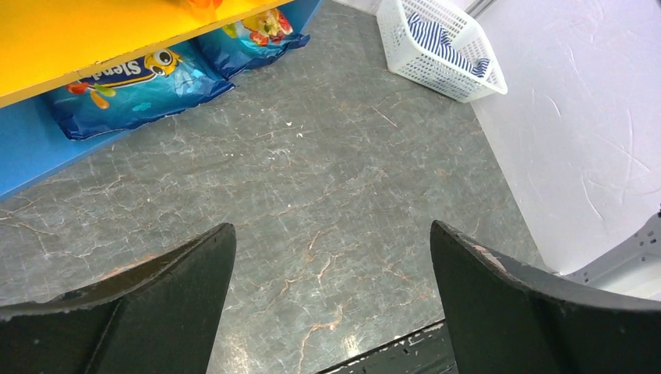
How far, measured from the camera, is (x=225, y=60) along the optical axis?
0.461m

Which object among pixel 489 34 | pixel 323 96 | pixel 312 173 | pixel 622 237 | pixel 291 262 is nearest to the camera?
pixel 291 262

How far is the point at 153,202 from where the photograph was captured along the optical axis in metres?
0.375

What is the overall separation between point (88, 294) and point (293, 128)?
473mm

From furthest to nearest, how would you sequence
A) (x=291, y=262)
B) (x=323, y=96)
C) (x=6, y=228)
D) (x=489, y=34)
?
1. (x=489, y=34)
2. (x=323, y=96)
3. (x=291, y=262)
4. (x=6, y=228)

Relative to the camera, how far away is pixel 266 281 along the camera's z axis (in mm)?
408

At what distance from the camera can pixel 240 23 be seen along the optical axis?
1.652 ft

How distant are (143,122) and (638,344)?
0.415 meters

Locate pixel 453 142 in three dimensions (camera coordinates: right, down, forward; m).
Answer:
(0.275, -0.108, 0.790)

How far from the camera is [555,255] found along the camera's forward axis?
798 mm

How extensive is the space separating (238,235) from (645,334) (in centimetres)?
40.2

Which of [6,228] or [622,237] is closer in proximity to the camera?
[6,228]

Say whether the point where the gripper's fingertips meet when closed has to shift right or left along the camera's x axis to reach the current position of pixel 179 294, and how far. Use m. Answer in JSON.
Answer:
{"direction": "left", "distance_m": 0.042}

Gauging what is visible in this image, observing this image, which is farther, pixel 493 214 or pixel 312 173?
pixel 493 214

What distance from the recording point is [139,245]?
35.0 cm

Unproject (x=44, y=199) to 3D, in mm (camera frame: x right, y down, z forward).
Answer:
(-282, 11, 322)

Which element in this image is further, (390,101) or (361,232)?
(390,101)

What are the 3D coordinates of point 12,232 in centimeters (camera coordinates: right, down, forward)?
(-29.0, 4.0, 30.0)

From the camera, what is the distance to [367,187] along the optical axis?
0.569 m

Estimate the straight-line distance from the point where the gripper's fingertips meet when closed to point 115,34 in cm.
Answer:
26.7

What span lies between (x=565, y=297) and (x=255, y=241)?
0.387m

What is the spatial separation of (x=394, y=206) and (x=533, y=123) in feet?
1.645

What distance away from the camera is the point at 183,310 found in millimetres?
97

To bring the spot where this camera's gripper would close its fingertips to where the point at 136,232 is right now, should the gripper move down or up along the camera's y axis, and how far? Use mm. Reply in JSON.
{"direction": "down", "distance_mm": 29}

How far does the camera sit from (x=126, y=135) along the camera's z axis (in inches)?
15.26

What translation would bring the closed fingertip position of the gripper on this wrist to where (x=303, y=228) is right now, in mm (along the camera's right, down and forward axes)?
(-43, 38, 319)

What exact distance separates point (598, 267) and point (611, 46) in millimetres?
542
